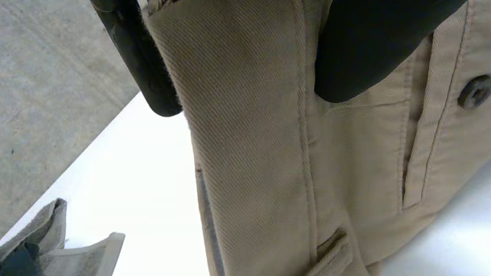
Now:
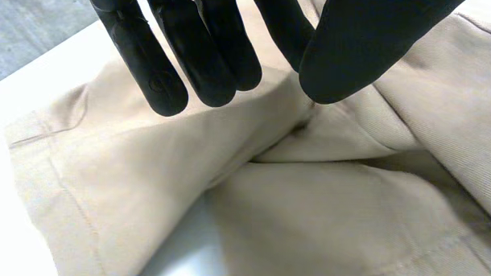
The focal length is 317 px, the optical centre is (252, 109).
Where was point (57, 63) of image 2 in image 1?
[141, 112]
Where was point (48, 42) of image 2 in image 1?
[124, 97]
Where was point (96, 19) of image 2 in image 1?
hidden
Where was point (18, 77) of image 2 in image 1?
[111, 131]
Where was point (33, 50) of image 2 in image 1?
[114, 106]
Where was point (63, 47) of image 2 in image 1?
[138, 98]
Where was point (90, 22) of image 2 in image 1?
hidden
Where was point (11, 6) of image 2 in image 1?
[93, 73]
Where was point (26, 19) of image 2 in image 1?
[106, 82]
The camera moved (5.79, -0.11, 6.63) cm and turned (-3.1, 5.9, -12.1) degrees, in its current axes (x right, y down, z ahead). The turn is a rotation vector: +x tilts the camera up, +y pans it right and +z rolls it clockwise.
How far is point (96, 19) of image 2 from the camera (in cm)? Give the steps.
In image 1: hidden, so can't triangulate
Estimated depth ≈ 70.0 cm
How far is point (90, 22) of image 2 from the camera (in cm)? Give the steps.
In image 1: hidden, so can't triangulate
Estimated depth ≈ 69.3 cm
